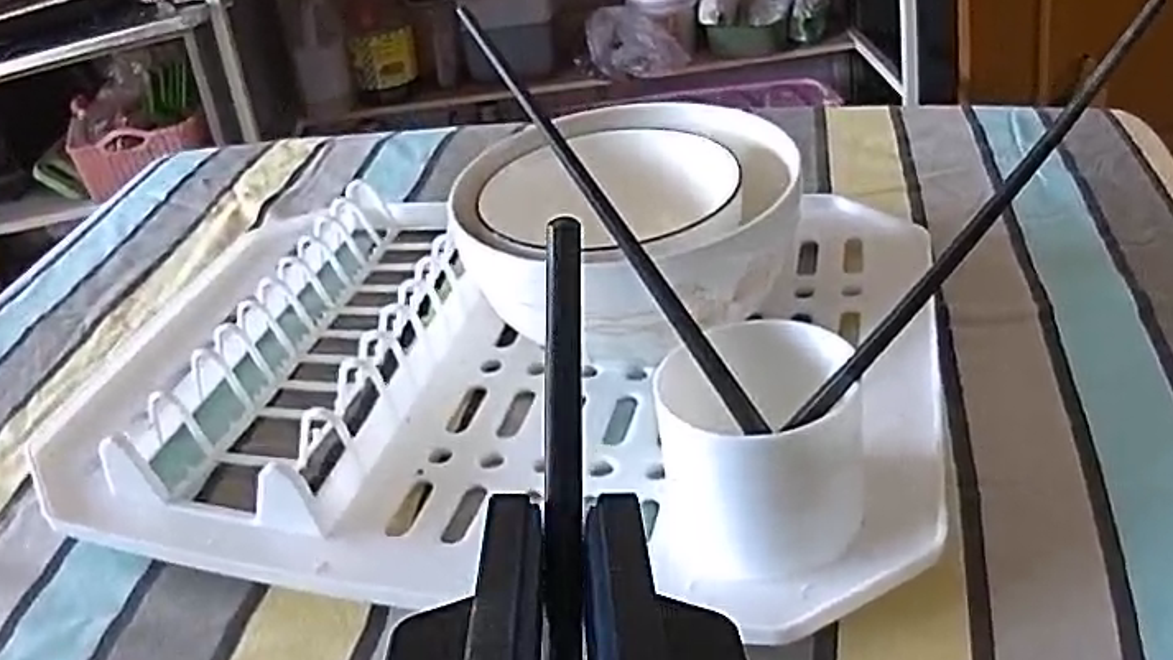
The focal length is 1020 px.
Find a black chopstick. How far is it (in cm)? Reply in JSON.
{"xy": [900, 315], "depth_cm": 29.5}
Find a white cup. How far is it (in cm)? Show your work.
Pixel: (754, 507)
Edge pixels: (662, 450), (861, 450)
Apparent size = 861 - 662 = 199 px
Physical size ~ 6.3 cm
Depth = focal length * physical size / apparent size = 1020 * 6.3 / 199 = 32.3 cm
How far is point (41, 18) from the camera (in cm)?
136.6
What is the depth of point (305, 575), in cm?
34.6
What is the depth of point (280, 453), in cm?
42.5
